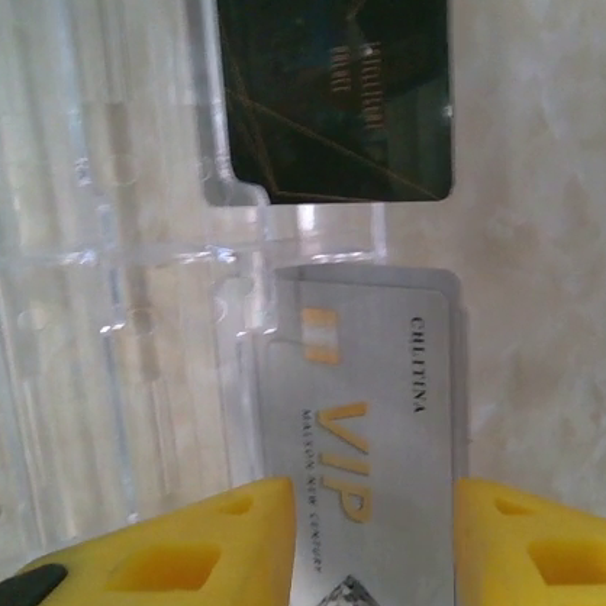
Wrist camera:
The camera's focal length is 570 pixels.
Please tell me the depth of the black card at (335,52) as seen from the camera.
a) 100 millimeters
b) 189 millimeters

a)

What would it take, sideways and vertically, for the arm to point at the silvery-white VIP credit card at (361,364)? A rough figure will do.

Left 3 millimeters, then up 13 millimeters

The silvery-white VIP credit card at (361,364) — how far ahead of the fingertips along the approach axis? A rough figure will do.

22 millimeters

Give the two-axis move, ignoring depth, that centers the gripper on the black card at (335,52).
a) left 7 millimeters, then down 67 millimeters
b) left 7 millimeters, then up 67 millimeters

b)

